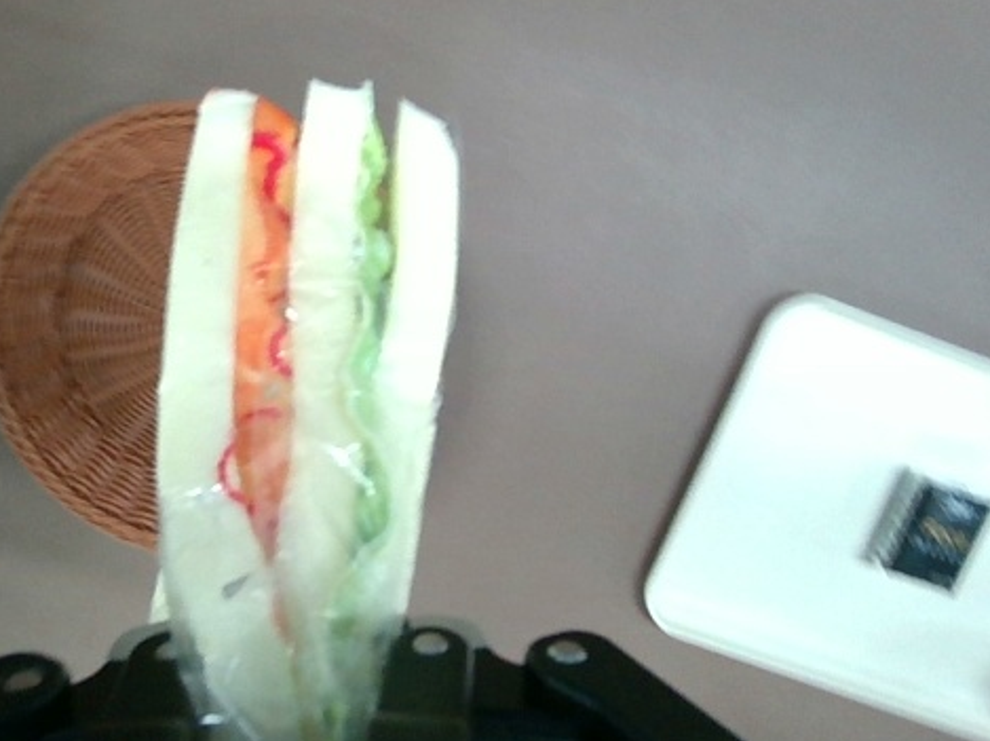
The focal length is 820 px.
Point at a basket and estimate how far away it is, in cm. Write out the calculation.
Pixel: (72, 277)
Endpoints: (58, 497), (92, 125)
Size in the image = sqrt((92 - 58)^2 + (497 - 125)^2) = 374 px
Actual size ≈ 24.0 cm
Depth = focal length * actual size / size in the image = 820 * 24.0 / 374 = 52.6 cm
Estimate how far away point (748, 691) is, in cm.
61.4
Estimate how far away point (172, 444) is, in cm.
11.7
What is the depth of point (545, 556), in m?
0.60
